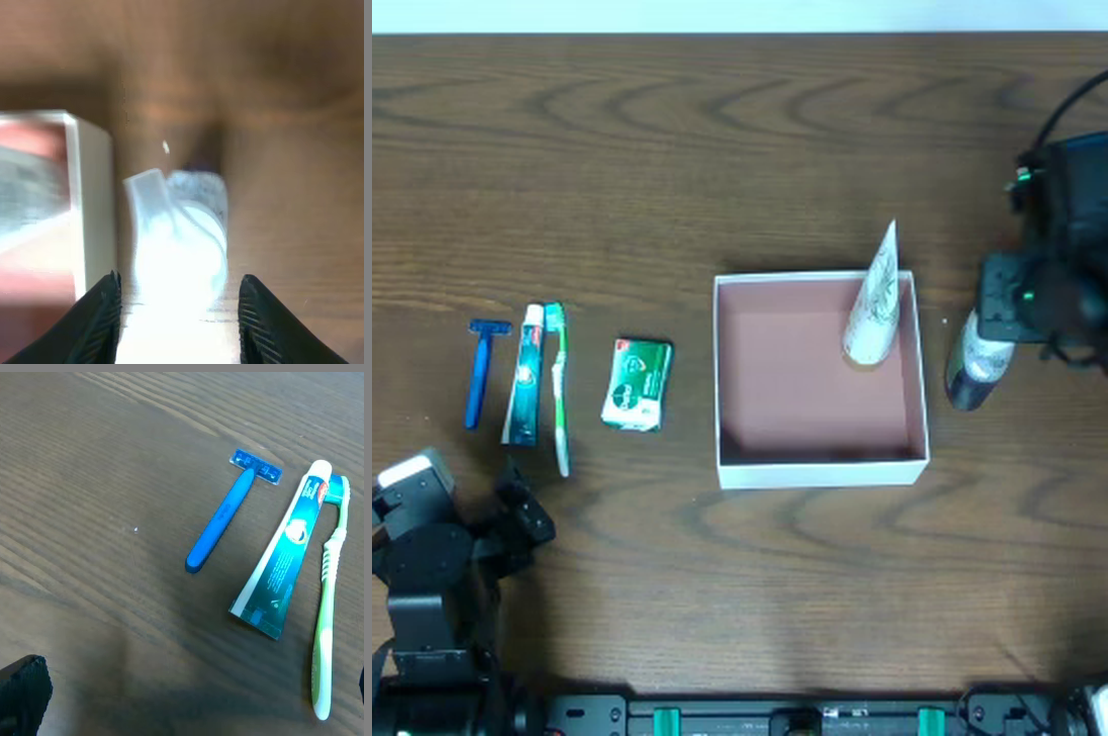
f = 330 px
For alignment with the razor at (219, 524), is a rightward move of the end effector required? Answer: yes
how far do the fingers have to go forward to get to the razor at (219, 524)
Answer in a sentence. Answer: The fingertips would draw level with the razor at (219, 524) after a forward move of 14.2 cm.
